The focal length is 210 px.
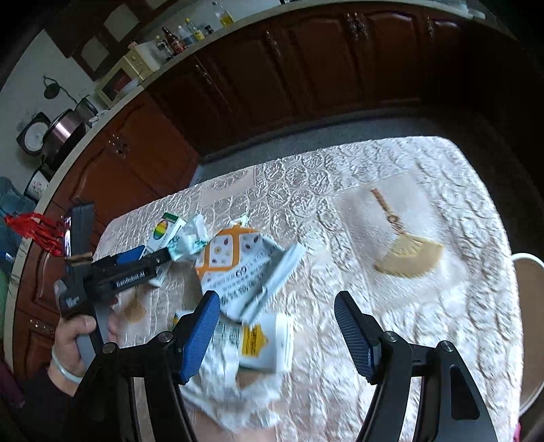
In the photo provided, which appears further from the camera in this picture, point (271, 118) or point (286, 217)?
point (271, 118)

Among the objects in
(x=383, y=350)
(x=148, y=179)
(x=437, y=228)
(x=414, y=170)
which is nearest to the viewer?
(x=383, y=350)

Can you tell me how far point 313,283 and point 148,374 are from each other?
158 millimetres

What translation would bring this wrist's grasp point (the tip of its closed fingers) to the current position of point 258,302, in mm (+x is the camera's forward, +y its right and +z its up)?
(24, -12, -9)

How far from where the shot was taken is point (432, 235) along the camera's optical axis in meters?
0.157

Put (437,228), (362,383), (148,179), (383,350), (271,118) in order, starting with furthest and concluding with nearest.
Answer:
(271,118) → (148,179) → (437,228) → (362,383) → (383,350)

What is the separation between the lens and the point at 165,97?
90.6cm

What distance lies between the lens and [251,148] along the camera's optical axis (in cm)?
126.1

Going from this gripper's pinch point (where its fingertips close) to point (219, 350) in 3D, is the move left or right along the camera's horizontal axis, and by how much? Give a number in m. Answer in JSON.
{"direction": "left", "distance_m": 0.043}

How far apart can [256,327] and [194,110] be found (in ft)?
4.257

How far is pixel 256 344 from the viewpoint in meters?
0.144

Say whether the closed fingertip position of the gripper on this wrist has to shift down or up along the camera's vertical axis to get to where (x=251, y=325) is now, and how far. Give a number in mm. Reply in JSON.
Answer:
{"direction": "down", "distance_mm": 27}

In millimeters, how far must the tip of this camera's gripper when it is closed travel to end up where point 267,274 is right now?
47

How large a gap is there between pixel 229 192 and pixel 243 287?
0.169 metres

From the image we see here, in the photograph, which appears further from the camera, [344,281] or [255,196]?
[255,196]

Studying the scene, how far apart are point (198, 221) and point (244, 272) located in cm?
10.2

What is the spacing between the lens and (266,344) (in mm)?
142

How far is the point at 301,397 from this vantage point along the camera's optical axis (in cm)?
14.0

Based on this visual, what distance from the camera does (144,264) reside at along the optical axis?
0.197m

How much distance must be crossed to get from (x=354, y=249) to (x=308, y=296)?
0.200 ft

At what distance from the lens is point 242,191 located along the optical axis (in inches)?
11.35

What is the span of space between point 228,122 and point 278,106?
1.044 ft

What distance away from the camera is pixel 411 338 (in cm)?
12.9

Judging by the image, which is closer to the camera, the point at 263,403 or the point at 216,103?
the point at 263,403

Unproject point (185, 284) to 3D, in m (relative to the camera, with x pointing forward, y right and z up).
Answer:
(0.253, -0.115, -0.055)

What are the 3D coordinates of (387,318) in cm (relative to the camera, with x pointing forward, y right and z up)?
(14.6, 9.4, -6.2)

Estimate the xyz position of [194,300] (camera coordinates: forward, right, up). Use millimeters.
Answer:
(236, -96, -71)
